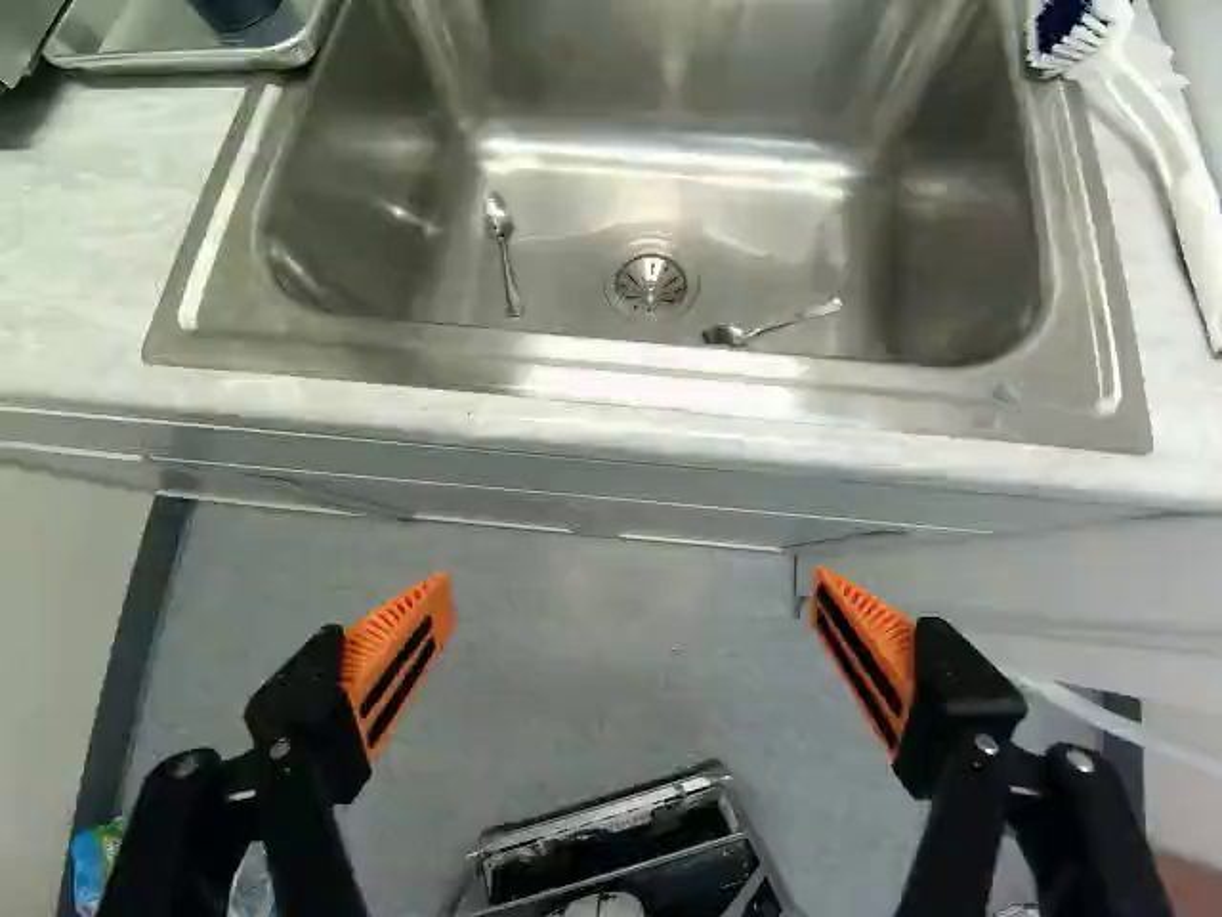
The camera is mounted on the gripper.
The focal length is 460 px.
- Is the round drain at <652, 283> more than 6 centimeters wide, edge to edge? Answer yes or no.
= yes
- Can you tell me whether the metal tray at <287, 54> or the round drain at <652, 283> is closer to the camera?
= metal tray
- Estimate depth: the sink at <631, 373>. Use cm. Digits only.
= 27.8
